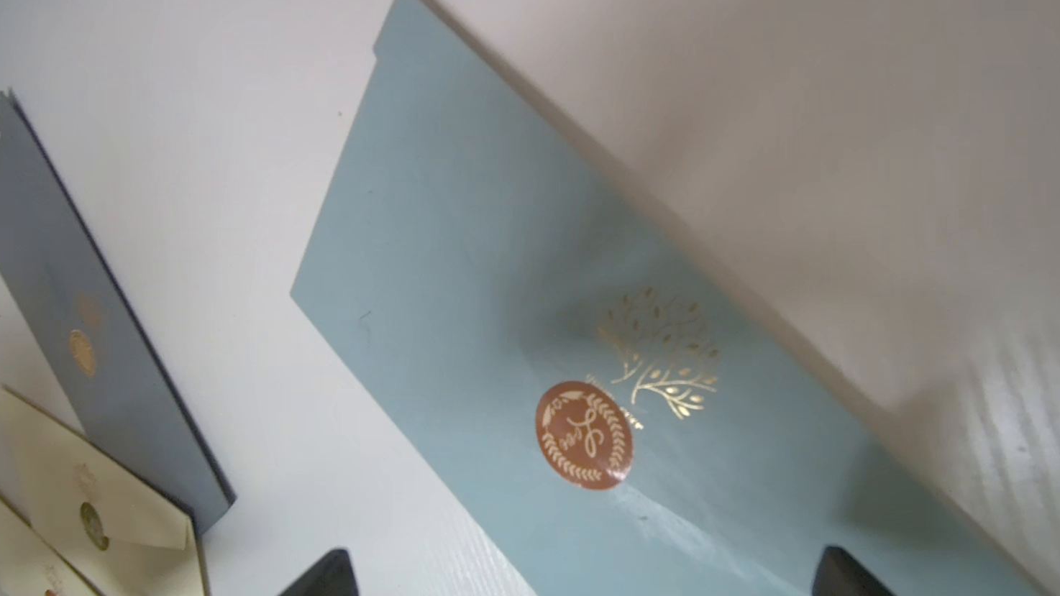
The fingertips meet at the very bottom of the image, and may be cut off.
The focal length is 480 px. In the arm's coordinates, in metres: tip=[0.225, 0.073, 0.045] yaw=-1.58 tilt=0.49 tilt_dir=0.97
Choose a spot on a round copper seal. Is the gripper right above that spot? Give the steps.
Round copper seal: pixel (579, 420)
Going straight down, the gripper lands at: (642, 477)
Offset right in the picture ~ -0.018 m
Offset up in the picture ~ 0.012 m
Picture right, in the arm's axes = (cos(yaw), sin(yaw)) = (cos(-1.58), sin(-1.58)) = (-0.009, -1.000)
Picture up, in the arm's axes = (-sin(yaw), cos(yaw)) = (1.000, -0.009)
Move = offset right * picture right + offset up * picture up = -0.018 * (-0.009, -1.000) + 0.012 * (1.000, -0.009) = (0.012, 0.018) m
New position = tip + move = (0.225, 0.073) + (0.012, 0.018) = (0.237, 0.091) m
Distance to move = sqrt(0.012**2 + 0.018**2) = 0.022 m
Lined up (within 0.02 m)? 0.022 >= 0.02, so no
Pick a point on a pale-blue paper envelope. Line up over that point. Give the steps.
Pale-blue paper envelope: pixel (483, 262)
Going straight down, the gripper lands at: (642, 477)
Offset right in the picture ~ -0.047 m
Offset up in the picture ~ 0.053 m
Picture right, in the arm's axes = (cos(yaw), sin(yaw)) = (cos(-1.58), sin(-1.58)) = (-0.009, -1.000)
Picture up, in the arm's axes = (-sin(yaw), cos(yaw)) = (1.000, -0.009)
Move = offset right * picture right + offset up * picture up = -0.047 * (-0.009, -1.000) + 0.053 * (1.000, -0.009) = (0.053, 0.047) m
New position = tip + move = (0.225, 0.073) + (0.053, 0.047) = (0.278, 0.120) m
Distance to move = sqrt(0.053**2 + 0.047**2) = 0.071 m
Lined up already (within 0.02 m)? 0.071 >= 0.02, so no
